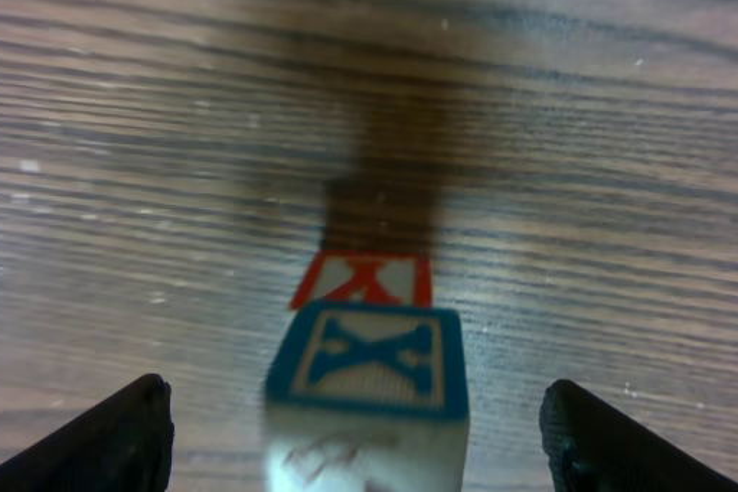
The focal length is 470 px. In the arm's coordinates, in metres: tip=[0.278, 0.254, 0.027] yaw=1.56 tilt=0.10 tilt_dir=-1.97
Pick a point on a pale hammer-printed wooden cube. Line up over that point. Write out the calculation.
Pale hammer-printed wooden cube: pixel (366, 388)
Where the gripper would land: (380, 308)
Error right in the picture ≈ 0.002 m
Error up in the picture ≈ 0.020 m (as if seen from straight overhead; perspective puts the point's pixel below the landing spot)
Picture right, in the arm's axes = (cos(yaw), sin(yaw)) = (cos(1.56), sin(1.56)) = (0.011, 1.000)
Picture up, in the arm's axes = (-sin(yaw), cos(yaw)) = (-1.000, 0.011)
Move = error right · picture right + error up · picture up = 0.002 · (0.011, 1.000) + 0.020 · (-1.000, 0.011) = (-0.020, 0.002) m
Target = tip + move = (0.278, 0.254) + (-0.020, 0.002) = (0.258, 0.256) m
Length of the move = √((-0.020)² + 0.002²) = 0.02010 m
Lined up before the move (within 0.02 m)? 0.02010 ≥ 0.02, so no
